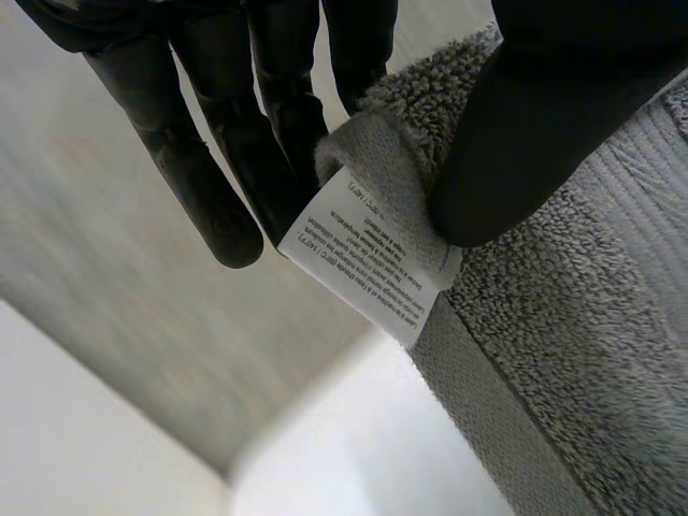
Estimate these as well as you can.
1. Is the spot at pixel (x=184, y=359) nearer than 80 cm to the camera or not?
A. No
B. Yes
B. Yes
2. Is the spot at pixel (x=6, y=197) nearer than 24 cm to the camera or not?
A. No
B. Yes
A. No
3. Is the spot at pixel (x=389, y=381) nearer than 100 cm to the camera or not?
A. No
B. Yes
B. Yes
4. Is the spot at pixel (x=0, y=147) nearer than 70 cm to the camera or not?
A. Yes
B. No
A. Yes
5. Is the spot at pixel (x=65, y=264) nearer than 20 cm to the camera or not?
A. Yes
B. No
B. No
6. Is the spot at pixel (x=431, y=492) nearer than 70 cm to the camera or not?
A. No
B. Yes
B. Yes
